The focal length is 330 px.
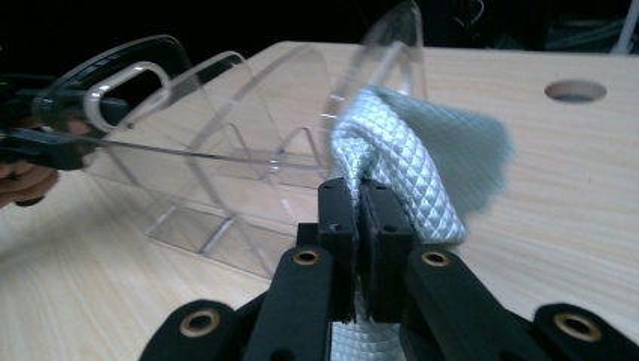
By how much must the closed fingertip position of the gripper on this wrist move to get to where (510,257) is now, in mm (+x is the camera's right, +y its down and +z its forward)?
(115, 44, 99)

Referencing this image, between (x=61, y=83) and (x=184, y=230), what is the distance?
15.7 cm

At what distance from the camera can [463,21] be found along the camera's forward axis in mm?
1605

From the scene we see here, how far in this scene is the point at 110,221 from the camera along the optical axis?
355 millimetres

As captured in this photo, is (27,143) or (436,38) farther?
(436,38)

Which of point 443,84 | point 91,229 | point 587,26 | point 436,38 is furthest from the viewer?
point 587,26

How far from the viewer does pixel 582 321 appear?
5.3cm

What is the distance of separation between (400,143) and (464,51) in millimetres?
442

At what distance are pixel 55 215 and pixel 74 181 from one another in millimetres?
76

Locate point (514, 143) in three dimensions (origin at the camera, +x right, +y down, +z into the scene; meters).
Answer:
(0.175, -0.033, 0.292)

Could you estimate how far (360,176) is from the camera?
9.2 centimetres

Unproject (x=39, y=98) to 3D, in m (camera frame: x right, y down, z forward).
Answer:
(-0.218, -0.064, 0.254)

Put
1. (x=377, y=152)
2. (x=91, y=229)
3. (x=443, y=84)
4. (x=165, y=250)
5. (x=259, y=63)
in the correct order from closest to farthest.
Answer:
(x=377, y=152), (x=165, y=250), (x=91, y=229), (x=443, y=84), (x=259, y=63)

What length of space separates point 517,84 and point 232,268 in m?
0.352

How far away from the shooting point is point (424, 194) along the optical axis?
8.8cm

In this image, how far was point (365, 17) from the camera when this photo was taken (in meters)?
1.454

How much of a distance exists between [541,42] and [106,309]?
1.758 m

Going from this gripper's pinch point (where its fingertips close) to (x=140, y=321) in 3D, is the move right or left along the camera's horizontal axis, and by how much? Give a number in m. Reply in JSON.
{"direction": "left", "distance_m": 0.143}

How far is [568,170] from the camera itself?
25.3 centimetres

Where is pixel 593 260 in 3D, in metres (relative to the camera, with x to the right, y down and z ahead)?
(0.165, 0.049, 0.196)

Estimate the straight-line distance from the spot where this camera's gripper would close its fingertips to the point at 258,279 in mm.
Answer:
162

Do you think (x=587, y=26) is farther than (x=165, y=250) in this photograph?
Yes

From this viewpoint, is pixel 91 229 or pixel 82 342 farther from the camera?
pixel 91 229

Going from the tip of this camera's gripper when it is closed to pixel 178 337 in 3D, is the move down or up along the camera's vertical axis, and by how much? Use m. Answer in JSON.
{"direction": "down", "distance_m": 0.018}

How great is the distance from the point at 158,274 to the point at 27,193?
0.442 feet

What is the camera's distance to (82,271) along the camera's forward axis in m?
0.305

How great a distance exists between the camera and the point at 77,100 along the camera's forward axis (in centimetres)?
25.5
